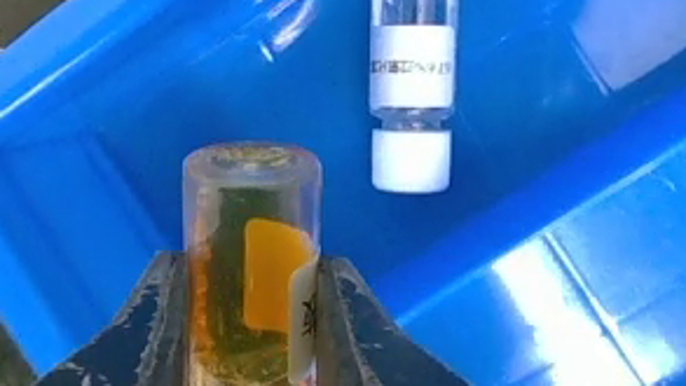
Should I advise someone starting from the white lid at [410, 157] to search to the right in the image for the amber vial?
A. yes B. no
B.
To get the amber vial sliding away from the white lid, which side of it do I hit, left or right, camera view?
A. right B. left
A.
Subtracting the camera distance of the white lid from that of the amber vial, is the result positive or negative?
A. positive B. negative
B.
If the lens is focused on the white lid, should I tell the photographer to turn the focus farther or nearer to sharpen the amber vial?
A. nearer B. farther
A.
